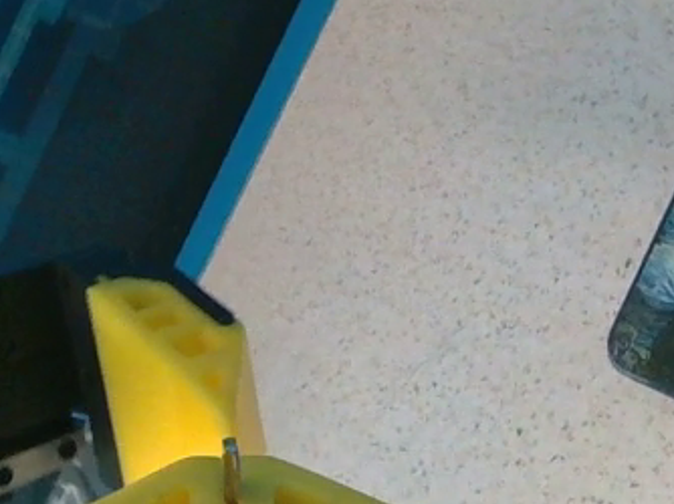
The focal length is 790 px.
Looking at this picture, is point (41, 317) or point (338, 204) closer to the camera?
point (41, 317)

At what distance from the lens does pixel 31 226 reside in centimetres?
73.0

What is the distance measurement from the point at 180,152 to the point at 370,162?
25.4 centimetres

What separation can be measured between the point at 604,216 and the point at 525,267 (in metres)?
0.053

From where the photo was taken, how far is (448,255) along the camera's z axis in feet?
1.727

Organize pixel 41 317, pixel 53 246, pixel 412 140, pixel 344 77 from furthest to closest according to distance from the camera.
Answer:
pixel 53 246 > pixel 344 77 > pixel 412 140 > pixel 41 317

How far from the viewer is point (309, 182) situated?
2.197 ft

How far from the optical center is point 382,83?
64.4 centimetres

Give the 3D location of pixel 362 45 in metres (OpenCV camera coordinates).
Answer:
(0.021, -0.179, 0.685)

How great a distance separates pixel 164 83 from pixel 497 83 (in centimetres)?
35.5

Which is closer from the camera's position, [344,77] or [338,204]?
[338,204]

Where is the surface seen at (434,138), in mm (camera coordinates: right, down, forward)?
(68, -82, 575)

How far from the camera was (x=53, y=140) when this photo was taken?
0.717 m

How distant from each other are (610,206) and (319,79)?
33.7cm

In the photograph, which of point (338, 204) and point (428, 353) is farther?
point (338, 204)

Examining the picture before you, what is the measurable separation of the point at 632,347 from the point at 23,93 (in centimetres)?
57.0

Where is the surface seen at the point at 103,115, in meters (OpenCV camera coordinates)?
(-0.225, -0.132, 0.738)

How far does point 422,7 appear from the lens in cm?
64.0

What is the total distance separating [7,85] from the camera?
2.232 ft

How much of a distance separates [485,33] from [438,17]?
5.9cm

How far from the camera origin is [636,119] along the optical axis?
0.458 meters

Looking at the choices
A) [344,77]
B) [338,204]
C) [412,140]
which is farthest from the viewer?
[344,77]

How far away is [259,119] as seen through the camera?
0.793 meters
